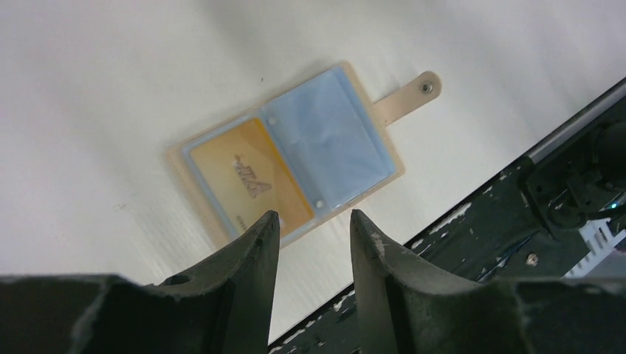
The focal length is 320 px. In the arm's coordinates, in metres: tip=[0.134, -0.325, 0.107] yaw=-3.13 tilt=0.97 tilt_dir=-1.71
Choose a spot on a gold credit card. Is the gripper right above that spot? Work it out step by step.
Gold credit card: pixel (238, 160)
Where the gripper would land: (289, 211)
Gap right in the image ≈ -0.037 m
Gap up in the image ≈ 0.036 m
Image right, in the arm's axes = (cos(yaw), sin(yaw)) = (cos(-3.13), sin(-3.13)) = (-1.000, -0.012)
Image up, in the arm's axes = (-sin(yaw), cos(yaw)) = (0.012, -1.000)
Move = gap right * image right + gap up * image up = -0.037 * (-1.000, -0.012) + 0.036 * (0.012, -1.000) = (0.037, -0.036) m
New position = tip + move = (0.134, -0.325) + (0.037, -0.036) = (0.171, -0.361) m
Length of the move = sqrt(0.037^2 + (-0.036)^2) = 0.052 m
Lined up (within 0.02 m)? 0.052 >= 0.02, so no
